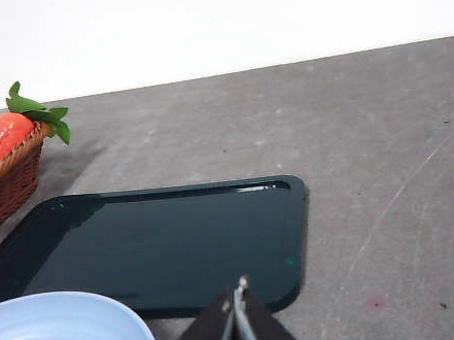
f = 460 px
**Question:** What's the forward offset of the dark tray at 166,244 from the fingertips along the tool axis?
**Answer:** It's 23.1 centimetres.

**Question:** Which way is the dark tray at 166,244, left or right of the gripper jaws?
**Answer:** Left.

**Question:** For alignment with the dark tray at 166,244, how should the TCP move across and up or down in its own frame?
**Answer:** Move the gripper 5.5 centimetres to the left and 8.7 centimetres down.

